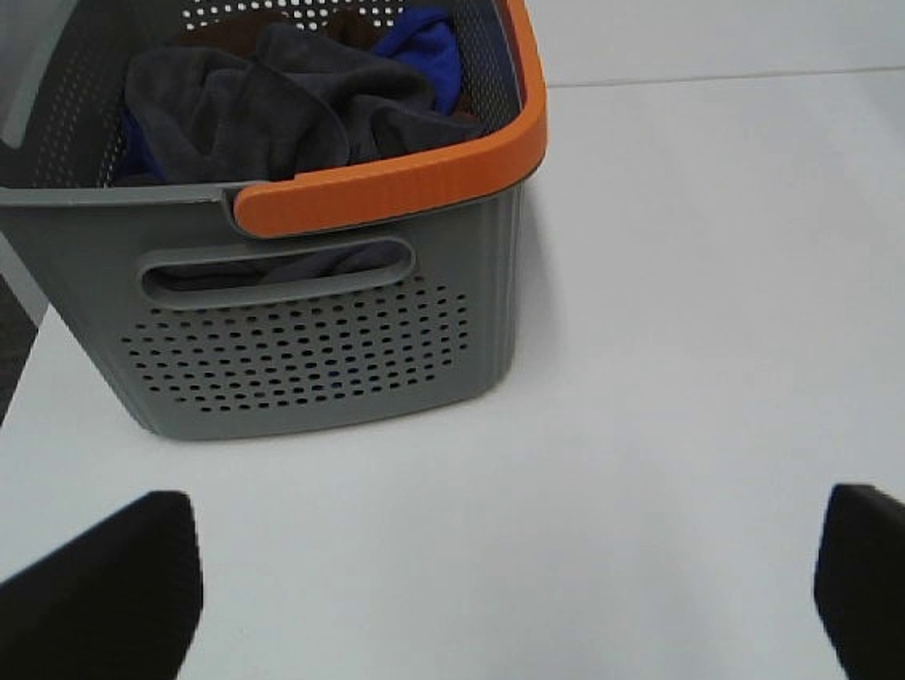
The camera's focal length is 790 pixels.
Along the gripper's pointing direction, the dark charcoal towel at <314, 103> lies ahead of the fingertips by 0.406 metres.
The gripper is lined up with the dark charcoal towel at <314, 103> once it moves 0.114 metres to the left and 0.033 metres up.
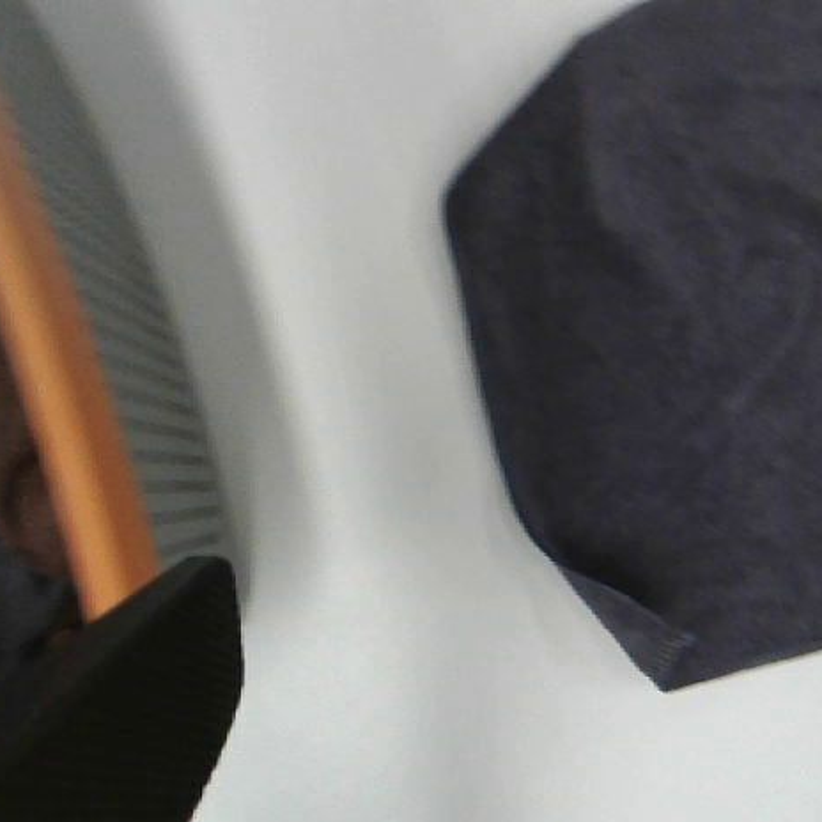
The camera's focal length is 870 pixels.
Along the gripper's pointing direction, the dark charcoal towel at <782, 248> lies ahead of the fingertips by 0.333 metres.
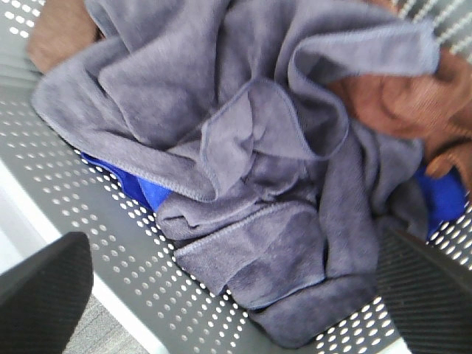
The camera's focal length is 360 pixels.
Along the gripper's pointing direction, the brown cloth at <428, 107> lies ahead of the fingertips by 0.120 metres.
